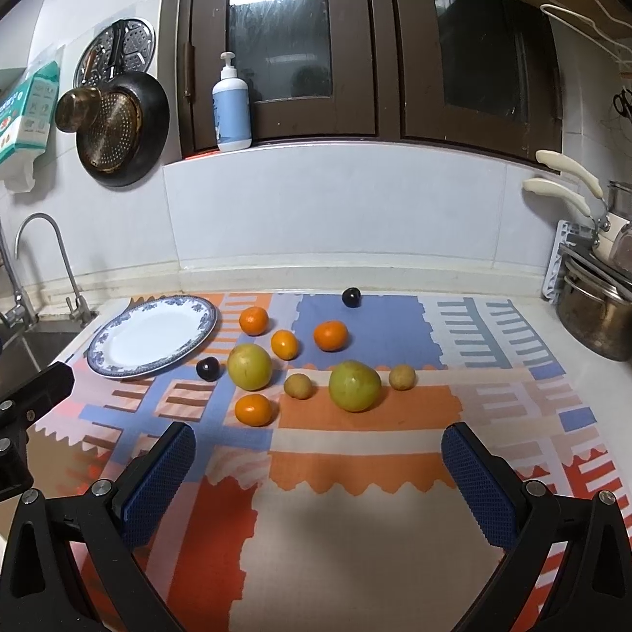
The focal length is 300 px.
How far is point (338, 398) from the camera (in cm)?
27.3
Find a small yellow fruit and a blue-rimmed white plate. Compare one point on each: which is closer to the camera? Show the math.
Small yellow fruit: pixel (299, 387), depth ≈ 29.1 cm
Blue-rimmed white plate: pixel (150, 336), depth ≈ 40.1 cm
Depths: 29.1 < 40.1
Answer: small yellow fruit
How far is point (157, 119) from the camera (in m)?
0.337
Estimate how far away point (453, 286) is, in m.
0.487
